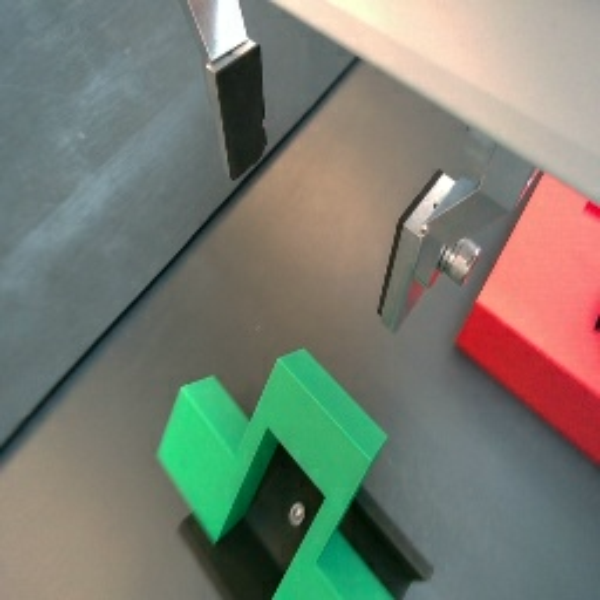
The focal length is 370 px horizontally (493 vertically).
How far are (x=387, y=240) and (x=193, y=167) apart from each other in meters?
0.185

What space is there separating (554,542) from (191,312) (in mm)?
290

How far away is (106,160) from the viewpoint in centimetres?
30.6

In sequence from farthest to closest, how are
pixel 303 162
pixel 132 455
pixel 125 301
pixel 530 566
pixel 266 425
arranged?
pixel 303 162, pixel 125 301, pixel 132 455, pixel 530 566, pixel 266 425

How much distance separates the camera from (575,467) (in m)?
0.248

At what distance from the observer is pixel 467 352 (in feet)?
0.917

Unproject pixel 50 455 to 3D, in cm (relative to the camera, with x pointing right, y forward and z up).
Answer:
(-18.7, 27.9, -9.0)

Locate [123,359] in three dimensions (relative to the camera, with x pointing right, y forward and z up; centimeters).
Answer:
(-14.2, 30.4, -3.8)

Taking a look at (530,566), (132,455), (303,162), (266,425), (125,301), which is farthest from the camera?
(303,162)

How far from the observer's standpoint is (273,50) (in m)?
0.370

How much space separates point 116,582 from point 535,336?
30.0cm

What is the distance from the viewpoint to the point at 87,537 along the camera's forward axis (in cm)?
25.5

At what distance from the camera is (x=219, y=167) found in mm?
348

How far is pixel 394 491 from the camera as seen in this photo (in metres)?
0.251

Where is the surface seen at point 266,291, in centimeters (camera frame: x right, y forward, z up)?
(-2.4, 31.9, 0.5)

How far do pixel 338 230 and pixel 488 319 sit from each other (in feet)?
0.464

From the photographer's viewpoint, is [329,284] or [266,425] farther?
[329,284]

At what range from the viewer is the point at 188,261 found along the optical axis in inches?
13.27

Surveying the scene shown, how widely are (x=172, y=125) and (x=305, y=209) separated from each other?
0.134 m

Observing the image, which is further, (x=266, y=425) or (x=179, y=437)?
(x=179, y=437)

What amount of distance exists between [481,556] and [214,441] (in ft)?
0.588

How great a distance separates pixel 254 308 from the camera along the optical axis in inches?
12.36
